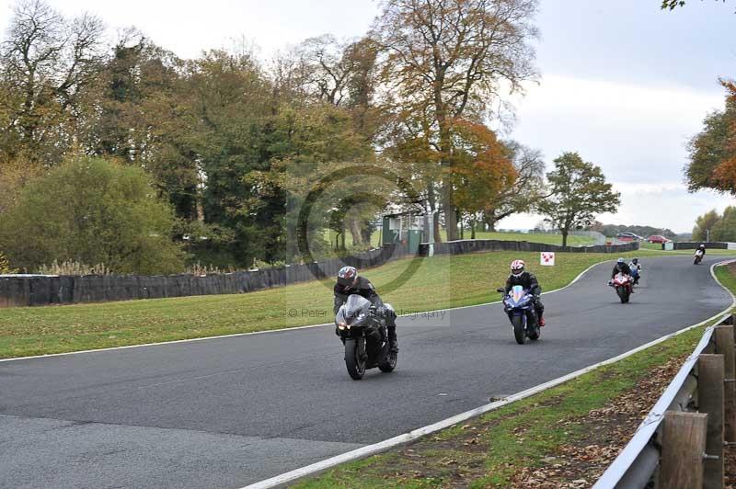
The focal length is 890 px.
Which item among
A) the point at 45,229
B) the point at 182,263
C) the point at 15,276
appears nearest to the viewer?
the point at 15,276

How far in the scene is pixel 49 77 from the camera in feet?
201

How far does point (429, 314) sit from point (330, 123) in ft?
110

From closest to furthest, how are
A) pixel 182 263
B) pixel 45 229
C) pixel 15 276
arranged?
pixel 15 276, pixel 45 229, pixel 182 263

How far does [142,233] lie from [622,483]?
45114 millimetres

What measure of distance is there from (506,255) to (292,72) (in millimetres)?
24391

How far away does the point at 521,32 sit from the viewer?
61094 mm

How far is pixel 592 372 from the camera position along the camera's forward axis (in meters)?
13.4

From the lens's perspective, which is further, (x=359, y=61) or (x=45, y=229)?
(x=359, y=61)

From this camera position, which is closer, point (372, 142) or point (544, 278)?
point (544, 278)

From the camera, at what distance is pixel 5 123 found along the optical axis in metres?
57.7

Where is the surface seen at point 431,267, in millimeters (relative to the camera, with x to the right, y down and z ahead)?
(3789, 1410, 53219)

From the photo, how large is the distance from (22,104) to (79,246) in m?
18.7

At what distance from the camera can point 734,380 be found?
8023 mm

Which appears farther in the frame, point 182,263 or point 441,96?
point 441,96

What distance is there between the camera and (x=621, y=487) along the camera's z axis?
11.9ft

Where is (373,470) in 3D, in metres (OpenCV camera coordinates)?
(0.05, 1.87, 7.34)

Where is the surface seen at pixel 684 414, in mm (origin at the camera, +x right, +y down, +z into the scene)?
(1443, 773, 4031)

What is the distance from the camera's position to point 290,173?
2196 inches

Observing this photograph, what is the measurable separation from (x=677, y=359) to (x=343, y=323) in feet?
18.3

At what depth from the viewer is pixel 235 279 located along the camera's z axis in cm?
3844

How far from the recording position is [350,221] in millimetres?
57156

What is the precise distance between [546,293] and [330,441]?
3078 cm
